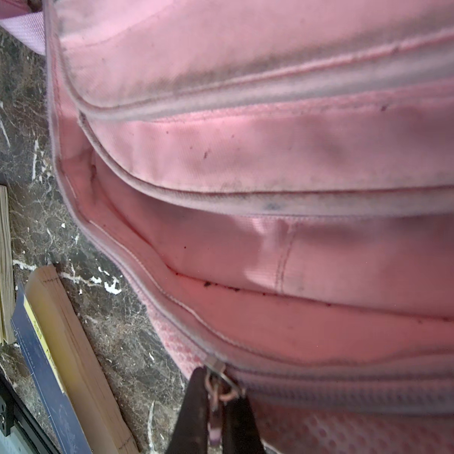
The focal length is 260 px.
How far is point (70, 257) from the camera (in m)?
0.239
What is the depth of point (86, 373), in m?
0.227
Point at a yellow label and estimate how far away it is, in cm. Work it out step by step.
Pixel: (27, 306)
Edge pixels: (24, 299), (66, 394)
Size in pixels = √((66 - 24)² + (394 - 299)²) = 104 px
Actual size ≈ 9.7 cm
Depth = focal length × actual size / size in pixels = 260 × 9.7 / 104 = 24.2 cm
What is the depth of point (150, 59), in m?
0.097
